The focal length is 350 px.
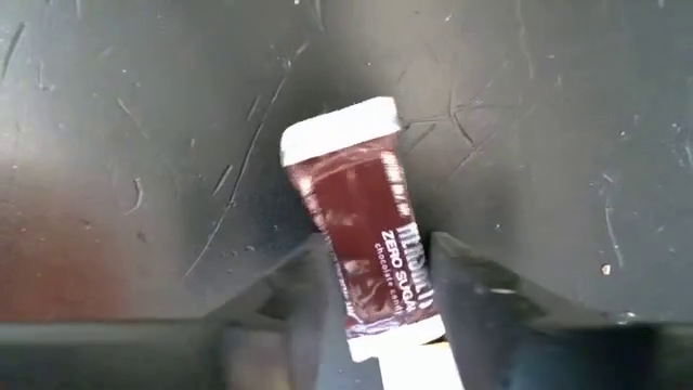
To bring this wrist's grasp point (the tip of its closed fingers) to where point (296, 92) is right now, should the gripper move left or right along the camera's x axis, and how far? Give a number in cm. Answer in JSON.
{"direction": "left", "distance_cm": 2.4}

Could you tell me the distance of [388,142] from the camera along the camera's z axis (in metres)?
0.092

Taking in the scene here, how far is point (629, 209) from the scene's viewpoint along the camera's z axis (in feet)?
0.360

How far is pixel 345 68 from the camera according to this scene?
0.097 meters

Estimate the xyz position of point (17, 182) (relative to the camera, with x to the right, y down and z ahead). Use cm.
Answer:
(-9.3, -0.3, 9.8)

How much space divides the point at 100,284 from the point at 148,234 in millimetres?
22

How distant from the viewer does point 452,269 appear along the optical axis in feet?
0.280

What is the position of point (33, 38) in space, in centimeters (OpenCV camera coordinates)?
(-8.2, -4.1, 9.1)

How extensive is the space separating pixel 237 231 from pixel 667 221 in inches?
5.32

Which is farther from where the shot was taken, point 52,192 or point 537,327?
point 52,192

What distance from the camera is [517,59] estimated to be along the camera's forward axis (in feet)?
0.324

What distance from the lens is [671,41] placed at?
10.0cm

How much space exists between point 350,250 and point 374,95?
0.044 meters

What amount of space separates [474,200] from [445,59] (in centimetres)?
4.2

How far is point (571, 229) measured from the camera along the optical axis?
0.360 feet

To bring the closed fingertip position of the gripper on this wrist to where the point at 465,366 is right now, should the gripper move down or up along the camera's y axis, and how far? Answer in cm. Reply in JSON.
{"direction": "down", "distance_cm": 2.1}

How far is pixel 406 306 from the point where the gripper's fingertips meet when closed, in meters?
0.017

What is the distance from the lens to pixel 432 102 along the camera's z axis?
100 mm

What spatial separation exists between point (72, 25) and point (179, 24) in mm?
28

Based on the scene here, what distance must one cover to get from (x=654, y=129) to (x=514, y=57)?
0.050 meters

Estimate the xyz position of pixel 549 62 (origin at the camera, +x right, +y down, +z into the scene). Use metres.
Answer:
(0.058, -0.038, 0.099)

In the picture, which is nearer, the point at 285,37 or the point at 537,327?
the point at 537,327

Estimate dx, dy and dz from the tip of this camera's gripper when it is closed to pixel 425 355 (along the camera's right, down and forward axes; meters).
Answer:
(0.015, 0.032, 0.000)

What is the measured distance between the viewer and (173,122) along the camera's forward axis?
3.83 inches
